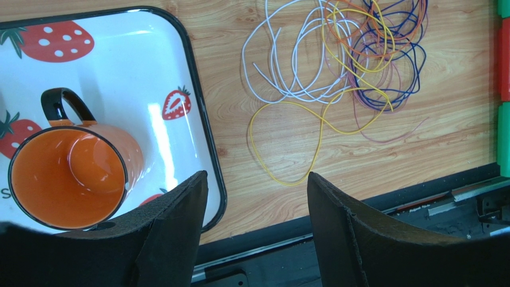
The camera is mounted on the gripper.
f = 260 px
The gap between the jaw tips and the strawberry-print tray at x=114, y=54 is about nine inches.
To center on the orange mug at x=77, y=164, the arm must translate left.
